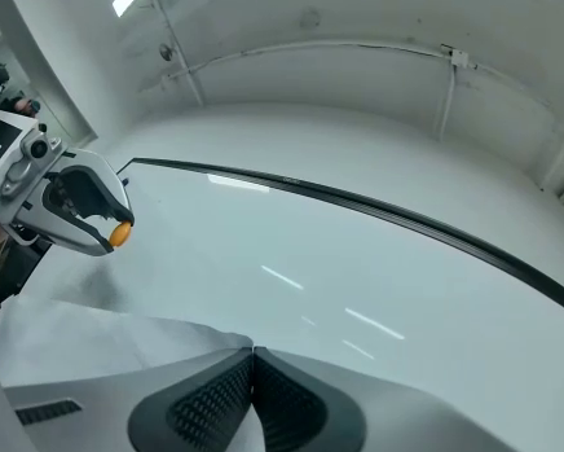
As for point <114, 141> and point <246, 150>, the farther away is point <114, 141>.
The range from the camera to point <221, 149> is 1.26 meters.
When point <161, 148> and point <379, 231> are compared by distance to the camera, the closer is point <379, 231>.
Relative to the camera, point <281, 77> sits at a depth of 1.44 meters.
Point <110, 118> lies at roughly 2.31 meters from the camera.
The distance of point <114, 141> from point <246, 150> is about 2.74 meters.
